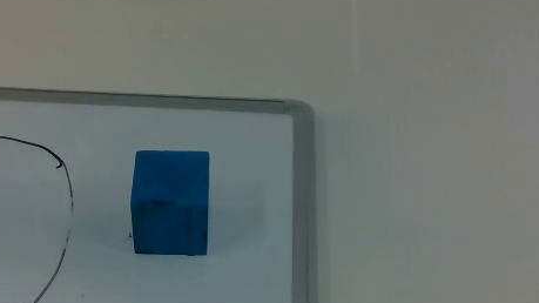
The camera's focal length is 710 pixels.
How much does the blue cube located at 172,179 measure along its longest side?
=> 67 millimeters
22 millimeters wide hole, the blue cube located at 172,179 pass or not
(Y/N)
=> N
